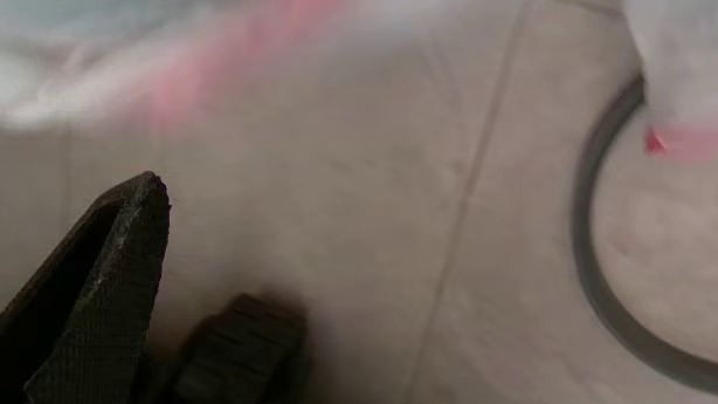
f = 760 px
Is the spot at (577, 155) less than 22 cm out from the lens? no
